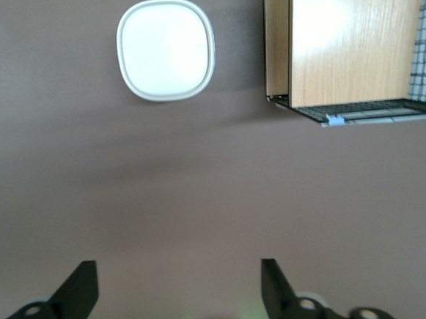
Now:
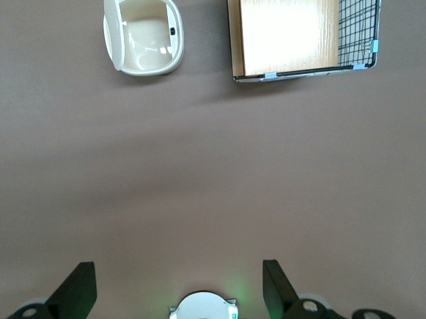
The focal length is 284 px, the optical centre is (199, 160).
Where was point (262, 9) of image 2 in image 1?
[319, 27]
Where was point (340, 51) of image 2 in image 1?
[413, 79]
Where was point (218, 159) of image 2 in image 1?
[242, 187]
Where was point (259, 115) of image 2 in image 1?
[292, 139]
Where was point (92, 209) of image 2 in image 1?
[99, 237]
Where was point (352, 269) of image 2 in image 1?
[384, 305]
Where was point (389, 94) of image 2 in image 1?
out of view
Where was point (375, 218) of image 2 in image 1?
[415, 253]
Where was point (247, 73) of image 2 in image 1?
[294, 105]
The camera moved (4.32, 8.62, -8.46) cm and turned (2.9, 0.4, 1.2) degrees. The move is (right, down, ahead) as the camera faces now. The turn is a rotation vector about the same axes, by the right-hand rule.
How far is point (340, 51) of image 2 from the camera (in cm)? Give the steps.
Same point in image 1: (413, 79)
Lens distortion: small
With the camera's turn undone = (413, 79) rotated by (-2.9, -0.4, -1.2) degrees = (406, 90)
Disparity in x = 406 − 340 = 66 px
Pixels from centre = 406 − 199 = 207 px
Depth = (focal length × move right − pixels from centre × move ahead) ÷ disparity = (284 × 4.32 − 207 × (-8.46)) ÷ 66 = (1226.88 − (-1751.22)) ÷ 66 = 2978.1 ÷ 66 = 45.1 cm
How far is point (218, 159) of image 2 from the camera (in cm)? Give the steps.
Same point in image 1: (242, 187)
Lens distortion: small
With the camera's turn undone = (242, 187) rotated by (-2.9, -0.4, -1.2) degrees = (241, 201)
Disparity in y = 201 − 159 = 42 px
Pixels from centre = 201 − 160 = 41 px
Depth = (focal length × move down − pixels from centre × move ahead) ÷ disparity = (284 × 8.62 − 41 × (-8.46)) ÷ 42 = (2448.08 − (-346.86)) ÷ 42 = 2794.94 ÷ 42 = 66.5 cm
